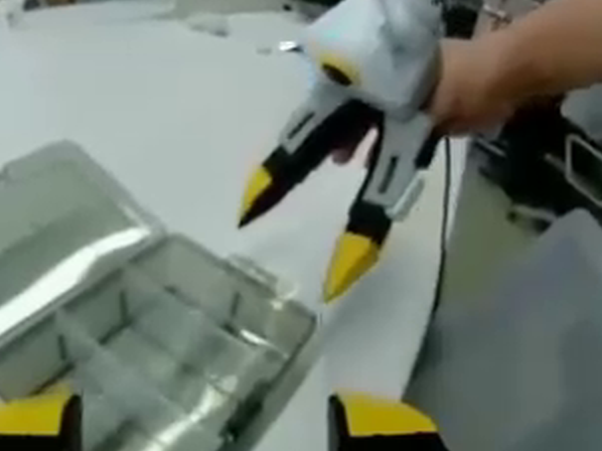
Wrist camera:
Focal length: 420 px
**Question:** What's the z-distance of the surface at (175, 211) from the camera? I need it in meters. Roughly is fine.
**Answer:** 0.38 m

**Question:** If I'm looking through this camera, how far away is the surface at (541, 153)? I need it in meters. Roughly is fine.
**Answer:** 2.46 m

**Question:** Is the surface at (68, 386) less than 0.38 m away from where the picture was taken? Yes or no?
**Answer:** yes

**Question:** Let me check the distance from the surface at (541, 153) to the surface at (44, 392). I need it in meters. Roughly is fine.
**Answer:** 2.93 m

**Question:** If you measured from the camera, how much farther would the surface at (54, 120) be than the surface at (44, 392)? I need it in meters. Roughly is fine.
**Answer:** 0.25 m

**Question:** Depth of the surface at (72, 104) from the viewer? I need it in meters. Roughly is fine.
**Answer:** 0.50 m

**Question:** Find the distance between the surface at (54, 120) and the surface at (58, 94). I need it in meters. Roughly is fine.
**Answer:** 0.09 m

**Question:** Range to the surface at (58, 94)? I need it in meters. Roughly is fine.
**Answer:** 0.51 m

